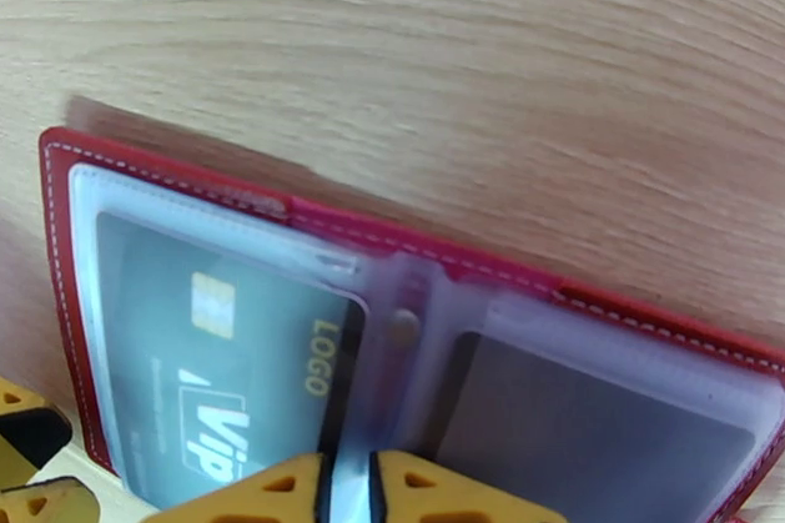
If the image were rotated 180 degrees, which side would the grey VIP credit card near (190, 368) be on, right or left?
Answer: right
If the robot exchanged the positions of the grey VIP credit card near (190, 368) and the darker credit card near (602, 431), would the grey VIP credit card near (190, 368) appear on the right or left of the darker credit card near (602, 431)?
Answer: right
